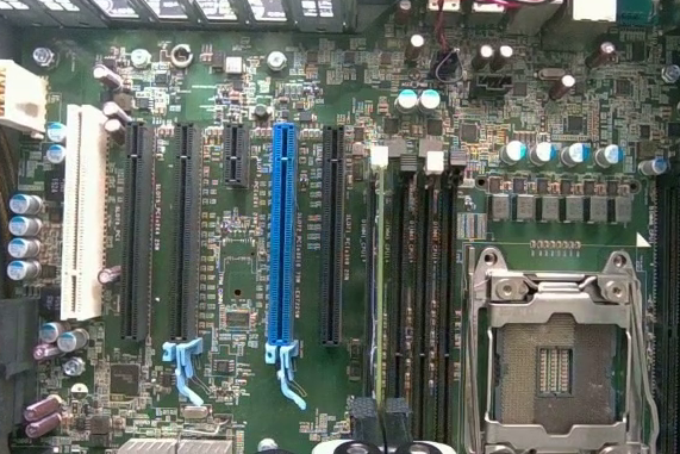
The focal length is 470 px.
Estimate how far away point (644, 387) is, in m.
0.196
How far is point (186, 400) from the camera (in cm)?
19.9
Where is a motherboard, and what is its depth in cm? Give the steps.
Pixel: (293, 225)
Edge pixels: (12, 270), (655, 259)
Apparent size = √((655 - 12)² + (270 - 259)²) = 643 px
Actual size ≈ 27.1 cm
Distance = focal length · actual size / apparent size = 470 · 27.1 / 643 = 19.8 cm
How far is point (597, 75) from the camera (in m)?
0.203
